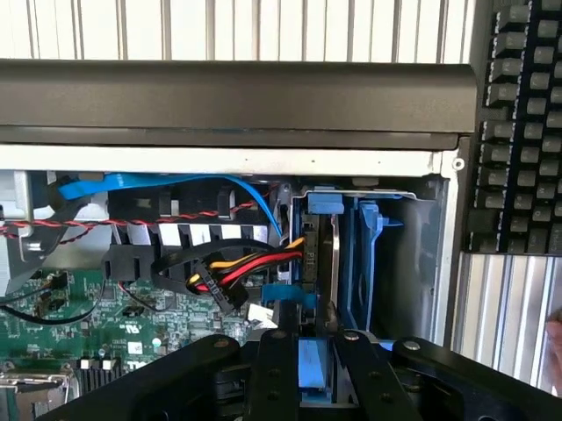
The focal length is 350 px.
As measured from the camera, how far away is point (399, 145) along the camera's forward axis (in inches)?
5.74

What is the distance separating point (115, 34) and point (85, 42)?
2.8 centimetres

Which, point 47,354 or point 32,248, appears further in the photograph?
point 47,354

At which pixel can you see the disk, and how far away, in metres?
(332, 263), 0.173 metres

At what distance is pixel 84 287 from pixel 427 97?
0.33 meters

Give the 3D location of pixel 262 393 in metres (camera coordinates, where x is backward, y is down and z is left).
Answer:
(-0.075, 0.039, 0.004)

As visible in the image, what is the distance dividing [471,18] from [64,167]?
33.8 centimetres

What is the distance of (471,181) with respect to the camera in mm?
302

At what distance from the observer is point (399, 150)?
147 millimetres

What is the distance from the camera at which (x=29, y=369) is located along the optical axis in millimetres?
336

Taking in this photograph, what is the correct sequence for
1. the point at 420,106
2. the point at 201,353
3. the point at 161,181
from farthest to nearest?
the point at 161,181
the point at 420,106
the point at 201,353

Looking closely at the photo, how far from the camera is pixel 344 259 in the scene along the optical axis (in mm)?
214

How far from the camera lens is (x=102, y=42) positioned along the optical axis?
12.19 inches

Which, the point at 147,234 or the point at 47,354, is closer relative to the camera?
the point at 147,234

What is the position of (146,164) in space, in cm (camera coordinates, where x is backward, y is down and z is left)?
(-15.0, -2.2, 5.9)

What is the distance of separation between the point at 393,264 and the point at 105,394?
183 millimetres

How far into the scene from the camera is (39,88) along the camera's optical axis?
146 millimetres

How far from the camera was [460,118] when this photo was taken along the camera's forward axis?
0.14 metres
